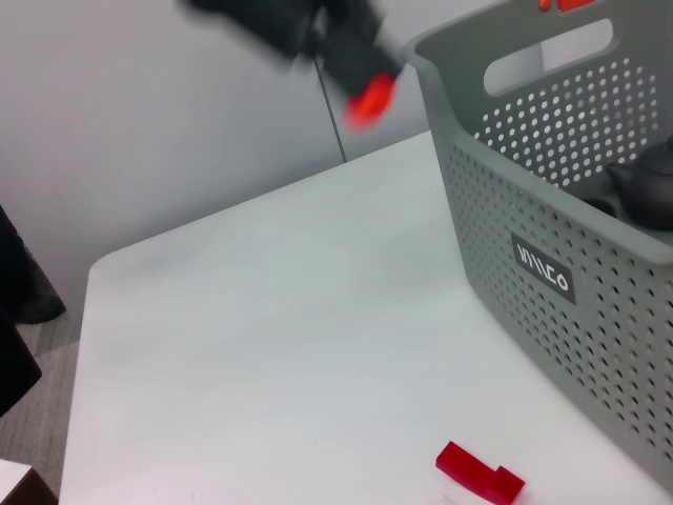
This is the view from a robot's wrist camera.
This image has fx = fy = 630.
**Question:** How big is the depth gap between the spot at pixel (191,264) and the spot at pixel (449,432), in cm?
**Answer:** About 27.3 centimeters further away.

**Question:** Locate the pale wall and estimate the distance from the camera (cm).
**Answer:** (159,138), 73.4 centimeters

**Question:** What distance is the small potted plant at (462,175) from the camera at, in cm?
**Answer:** I can't answer that: there isn't a small potted plant in the photo.

